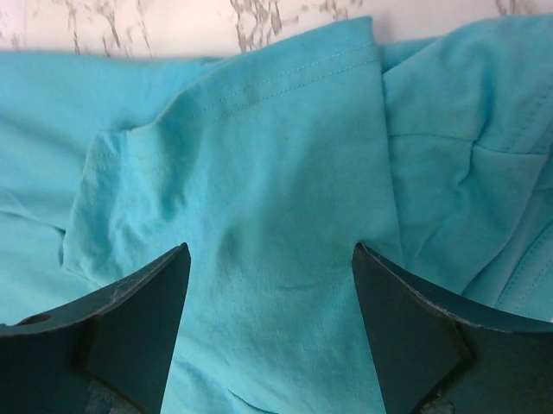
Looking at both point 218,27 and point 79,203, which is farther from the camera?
point 79,203

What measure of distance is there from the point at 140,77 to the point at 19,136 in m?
0.09

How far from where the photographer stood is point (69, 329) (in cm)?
6.4

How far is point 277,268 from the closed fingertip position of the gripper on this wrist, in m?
0.008

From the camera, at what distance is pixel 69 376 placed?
0.207 feet

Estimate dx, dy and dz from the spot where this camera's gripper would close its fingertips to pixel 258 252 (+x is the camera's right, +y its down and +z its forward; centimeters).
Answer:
(-0.5, -0.1, 0.5)

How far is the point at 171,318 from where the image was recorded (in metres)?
0.12

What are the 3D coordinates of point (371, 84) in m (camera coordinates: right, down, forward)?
(0.038, -0.049, 0.132)

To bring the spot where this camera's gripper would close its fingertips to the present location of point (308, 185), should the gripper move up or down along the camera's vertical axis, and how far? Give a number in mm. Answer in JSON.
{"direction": "up", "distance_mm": 31}

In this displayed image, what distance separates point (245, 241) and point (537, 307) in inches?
4.75

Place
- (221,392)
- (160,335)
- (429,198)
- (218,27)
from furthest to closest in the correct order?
1. (221,392)
2. (218,27)
3. (429,198)
4. (160,335)

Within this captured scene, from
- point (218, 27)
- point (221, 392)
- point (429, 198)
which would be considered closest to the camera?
point (429, 198)

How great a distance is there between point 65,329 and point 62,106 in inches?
6.64

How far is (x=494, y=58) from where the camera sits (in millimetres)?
119

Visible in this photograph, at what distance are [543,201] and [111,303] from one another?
0.496 ft

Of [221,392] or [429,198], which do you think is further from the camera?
[221,392]

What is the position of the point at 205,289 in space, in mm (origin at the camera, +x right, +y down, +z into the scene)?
(-34, 40, 167)

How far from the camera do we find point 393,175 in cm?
13.6

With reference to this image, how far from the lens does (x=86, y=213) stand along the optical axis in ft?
0.61

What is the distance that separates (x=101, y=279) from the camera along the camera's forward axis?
0.624 ft

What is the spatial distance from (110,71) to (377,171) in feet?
0.48

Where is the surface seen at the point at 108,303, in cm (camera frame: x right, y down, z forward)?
(-4.3, 2.4, 8.6)

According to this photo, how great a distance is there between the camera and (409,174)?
0.441 ft

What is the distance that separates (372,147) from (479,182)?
1.67 inches

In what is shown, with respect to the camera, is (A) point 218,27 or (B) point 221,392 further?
(B) point 221,392

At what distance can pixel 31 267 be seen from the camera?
0.693 ft

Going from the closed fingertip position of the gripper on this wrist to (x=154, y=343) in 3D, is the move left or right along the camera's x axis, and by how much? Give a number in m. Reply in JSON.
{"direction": "left", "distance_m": 0.036}
